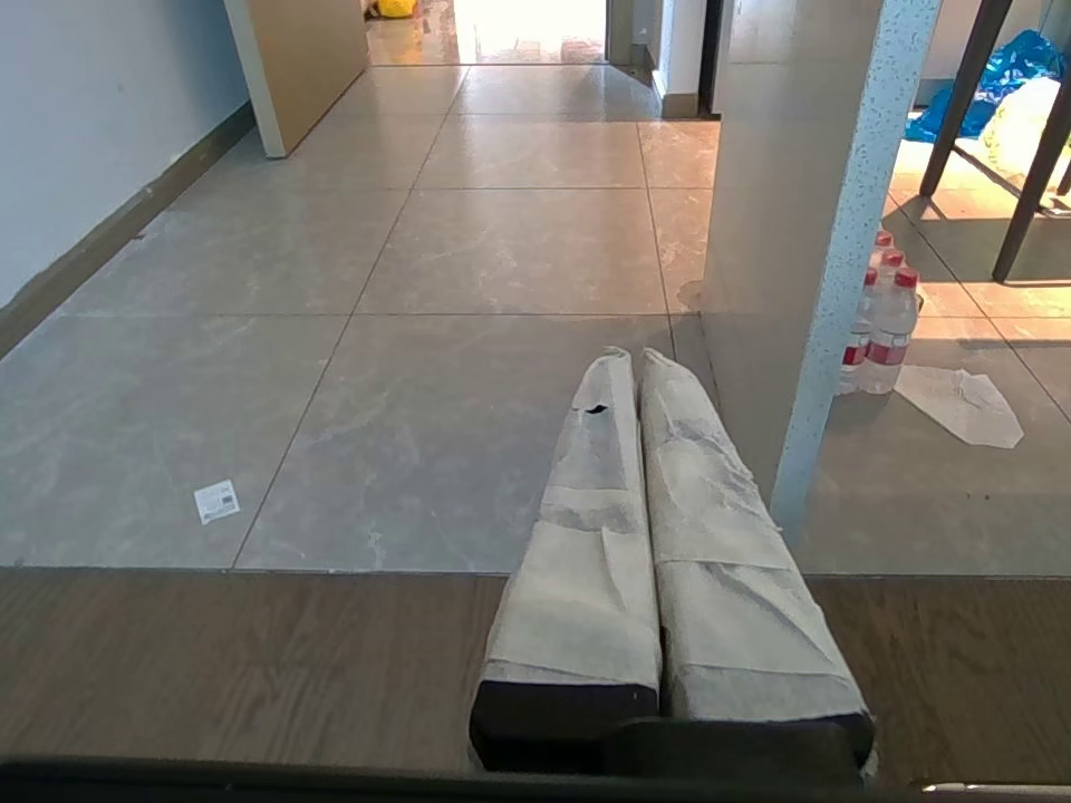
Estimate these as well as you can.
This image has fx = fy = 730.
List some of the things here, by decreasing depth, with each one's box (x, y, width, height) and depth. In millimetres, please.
1. wooden door: [224, 0, 143, 157], 2111 mm
2. blue plastic bag: [905, 30, 160, 113], 2062 mm
3. white paper sheet: [895, 366, 128, 82], 1167 mm
4. plastic water bottle: [834, 267, 43, 128], 1144 mm
5. plastic water bottle: [872, 246, 33, 42], 1128 mm
6. plastic water bottle: [855, 262, 63, 132], 1100 mm
7. small white paper label: [194, 480, 46, 45], 1025 mm

